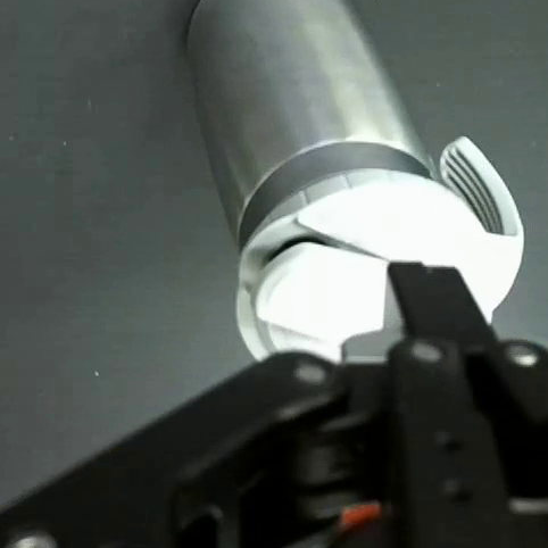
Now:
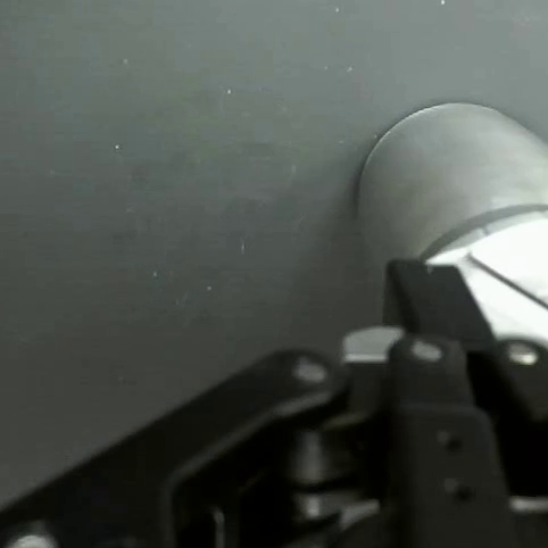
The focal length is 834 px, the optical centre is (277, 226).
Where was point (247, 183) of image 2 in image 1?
[83, 46]
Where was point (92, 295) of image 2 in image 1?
out of view
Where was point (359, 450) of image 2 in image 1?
on the gripper
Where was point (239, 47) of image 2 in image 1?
out of view
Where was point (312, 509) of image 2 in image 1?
moved
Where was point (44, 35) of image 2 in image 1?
out of view
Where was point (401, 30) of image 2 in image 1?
out of view
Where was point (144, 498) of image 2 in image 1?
on the gripper
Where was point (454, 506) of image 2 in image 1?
on the gripper
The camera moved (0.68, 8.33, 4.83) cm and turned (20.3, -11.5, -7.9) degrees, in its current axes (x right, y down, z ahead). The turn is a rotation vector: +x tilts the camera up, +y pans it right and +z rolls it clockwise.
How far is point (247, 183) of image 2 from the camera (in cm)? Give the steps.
Same point in image 1: (83, 46)
Lens distortion: small
With the camera's turn undone = (83, 46) rotated by (-20.3, 11.5, 7.9) degrees = (262, 333)
Parallax in y = 333 - 183 = 150 px
Pixels from centre = 333 - 226 = 107 px
Depth = (focal length × move down - pixels from centre × move ahead) / parallax = (834 × 8.33 - 107 × 4.83) / 150 = (6947.22 - 516.81) / 150 = 6430.41 / 150 = 42.9 cm
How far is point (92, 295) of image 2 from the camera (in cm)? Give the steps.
Same point in image 1: out of view, so can't triangulate
Depth by eye ≈ 45.2 cm
